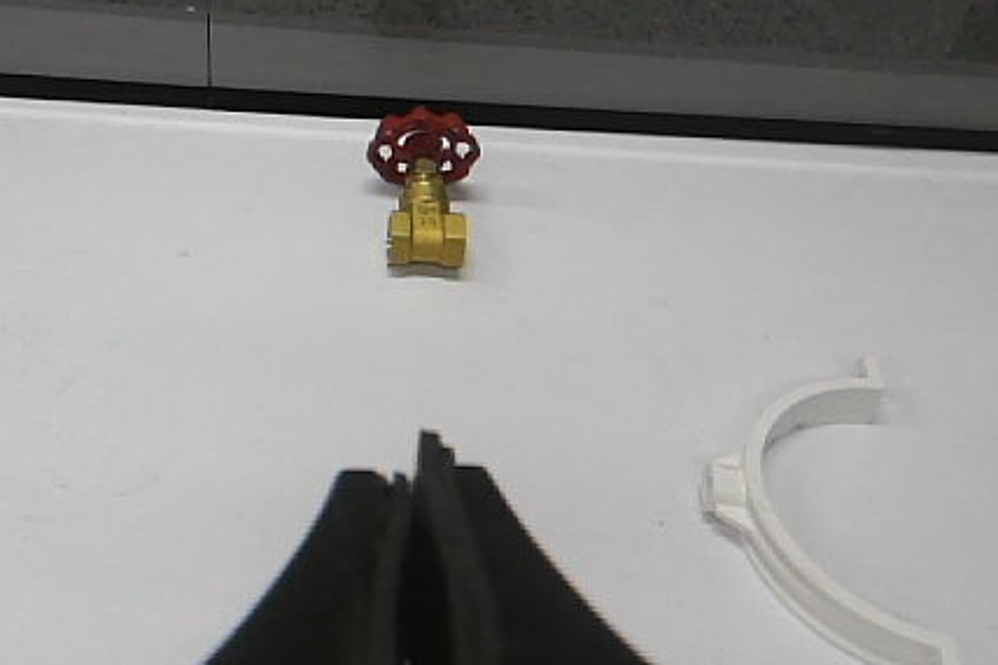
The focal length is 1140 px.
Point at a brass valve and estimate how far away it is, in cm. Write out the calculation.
Position in the image: (423, 150)
Edges: (419, 261), (426, 109)
Span in the image = √((426 − 419)² + (261 − 109)²) = 152 px
Real span ≈ 7.2 cm
Distance from the camera = focal length × real span / span in the image = 1140 × 7.2 / 152 = 54.0 cm
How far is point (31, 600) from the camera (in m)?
0.37
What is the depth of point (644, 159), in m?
0.59
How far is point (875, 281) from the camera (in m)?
0.53
